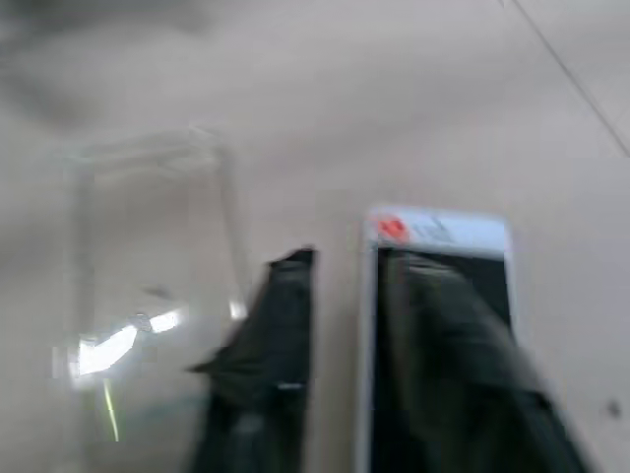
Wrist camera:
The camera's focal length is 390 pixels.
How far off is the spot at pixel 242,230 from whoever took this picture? 14.7 centimeters
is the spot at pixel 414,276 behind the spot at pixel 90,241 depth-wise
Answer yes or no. no
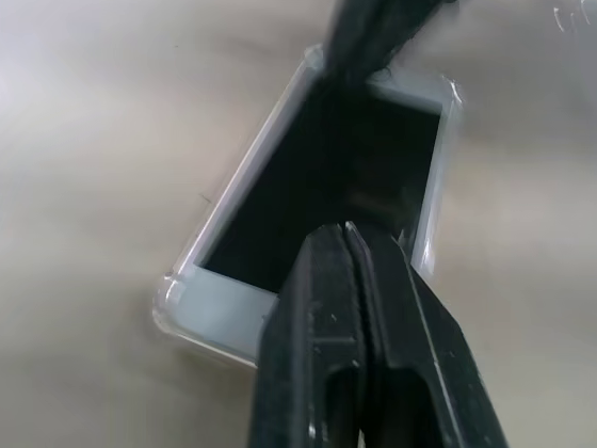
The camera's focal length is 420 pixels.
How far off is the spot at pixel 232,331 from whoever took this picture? 9.9 centimeters
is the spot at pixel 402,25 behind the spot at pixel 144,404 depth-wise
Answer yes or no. yes
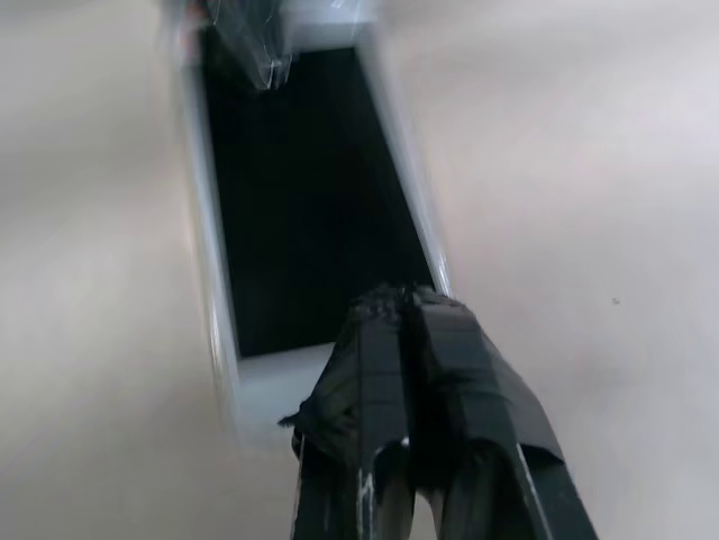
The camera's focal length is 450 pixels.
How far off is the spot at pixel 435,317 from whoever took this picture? 7.4 centimeters
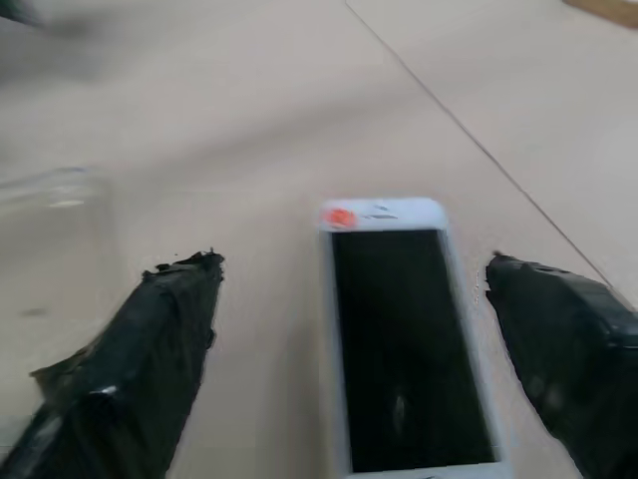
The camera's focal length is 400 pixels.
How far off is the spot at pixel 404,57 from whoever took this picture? 23.4 centimeters
